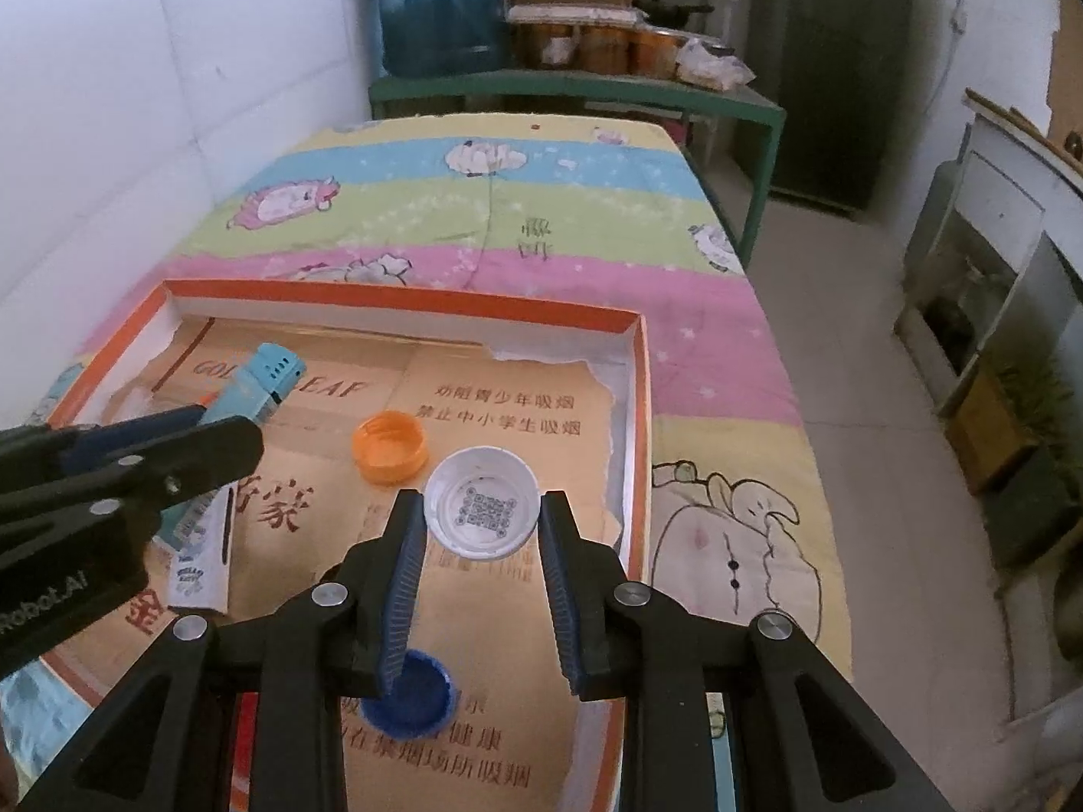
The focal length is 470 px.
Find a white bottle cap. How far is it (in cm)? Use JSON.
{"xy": [483, 498], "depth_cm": 12.2}
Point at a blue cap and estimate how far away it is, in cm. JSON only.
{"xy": [419, 705], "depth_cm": 12.1}
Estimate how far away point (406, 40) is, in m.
0.747
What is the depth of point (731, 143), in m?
1.779
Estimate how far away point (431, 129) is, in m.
0.531
